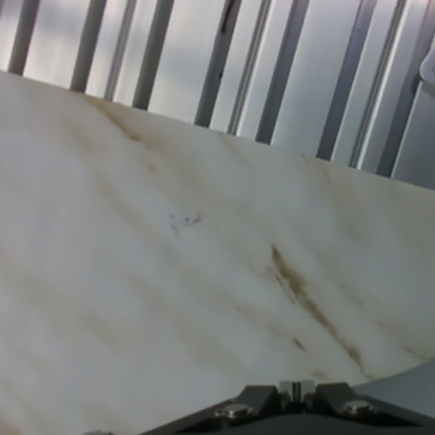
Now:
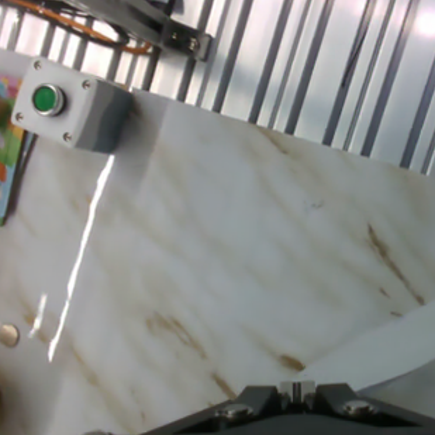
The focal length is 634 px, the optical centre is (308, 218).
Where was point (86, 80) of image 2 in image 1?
out of view
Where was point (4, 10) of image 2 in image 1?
out of view
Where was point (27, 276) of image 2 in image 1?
out of view
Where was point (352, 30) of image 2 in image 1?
out of view
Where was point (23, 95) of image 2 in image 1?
out of view
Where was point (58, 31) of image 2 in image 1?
out of view
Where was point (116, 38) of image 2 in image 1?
out of view
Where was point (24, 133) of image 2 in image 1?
out of view
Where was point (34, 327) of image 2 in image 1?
out of view
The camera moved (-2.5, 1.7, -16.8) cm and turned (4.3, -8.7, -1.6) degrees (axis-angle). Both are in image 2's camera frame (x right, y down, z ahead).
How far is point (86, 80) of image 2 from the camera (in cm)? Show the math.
Same point in image 1: out of view, so can't triangulate
Estimated depth ≈ 59.6 cm
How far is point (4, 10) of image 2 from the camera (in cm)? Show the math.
Same point in image 1: out of view, so can't triangulate
Estimated depth ≈ 68.9 cm
